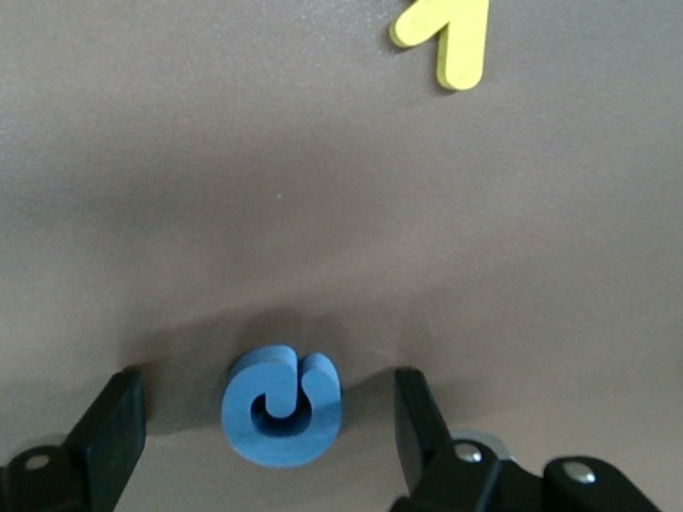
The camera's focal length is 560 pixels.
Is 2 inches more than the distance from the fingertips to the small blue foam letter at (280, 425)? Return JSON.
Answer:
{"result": true}
